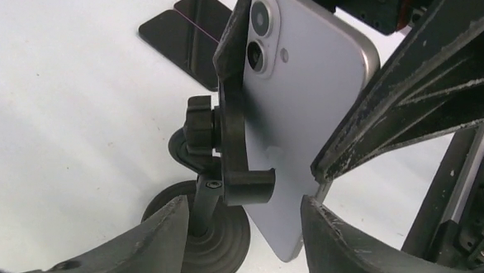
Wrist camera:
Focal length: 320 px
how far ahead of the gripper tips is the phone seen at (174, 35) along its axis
It's 34.5 centimetres.

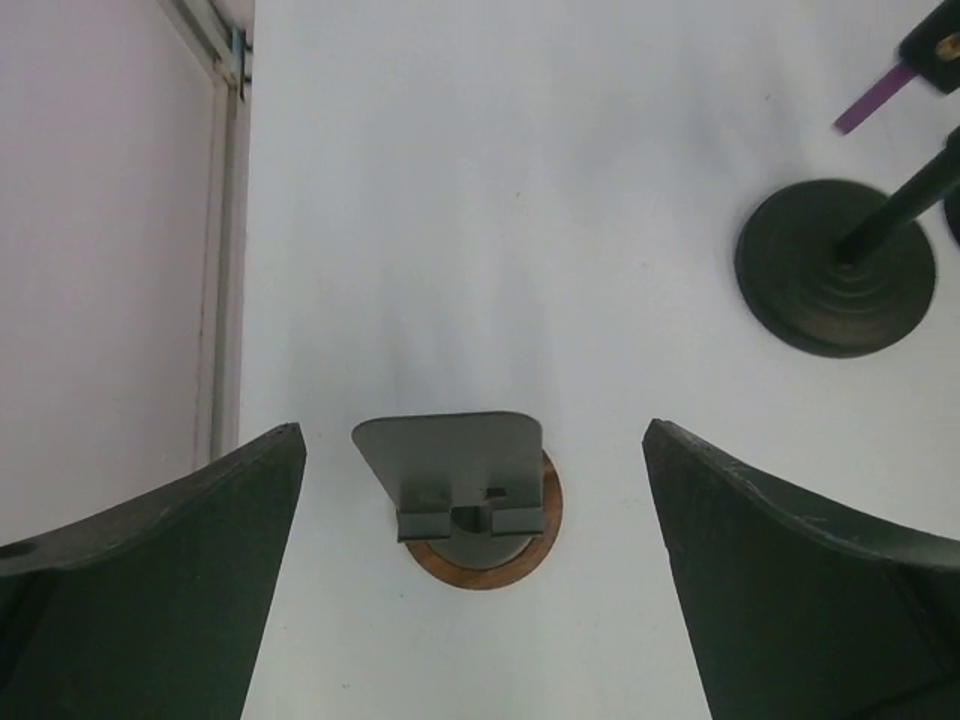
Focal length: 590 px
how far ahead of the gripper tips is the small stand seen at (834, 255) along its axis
It's 18.4 centimetres.

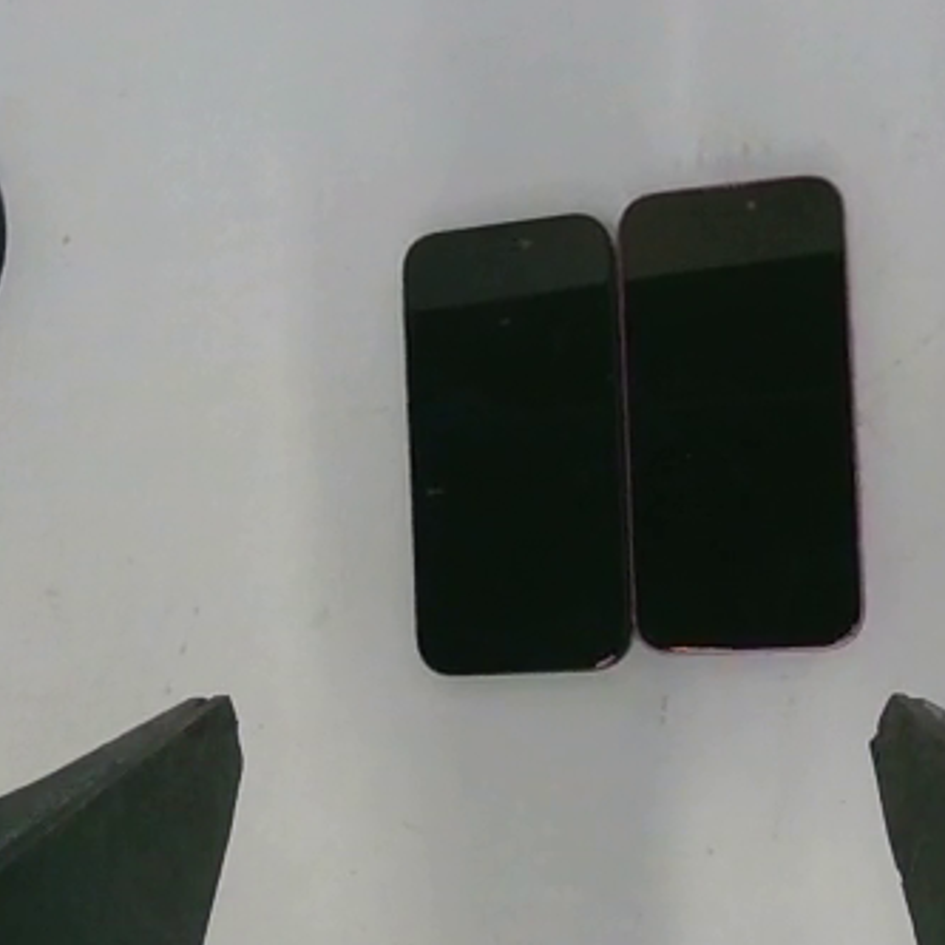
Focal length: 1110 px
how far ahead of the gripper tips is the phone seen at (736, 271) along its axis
It's 21.6 centimetres.

